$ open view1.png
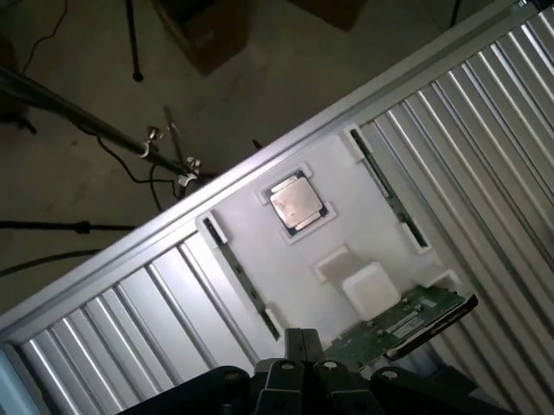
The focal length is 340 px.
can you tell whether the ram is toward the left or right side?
Right.
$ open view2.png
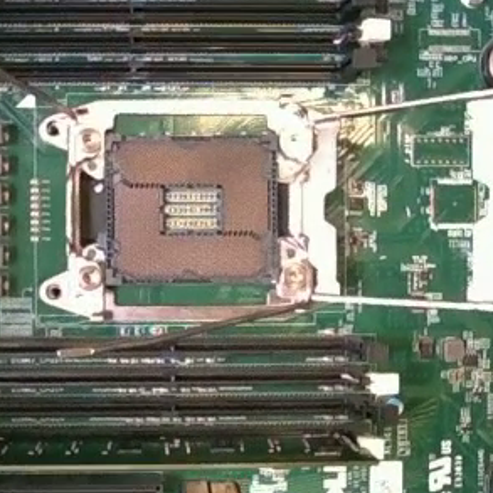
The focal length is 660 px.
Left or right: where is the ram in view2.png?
Left.
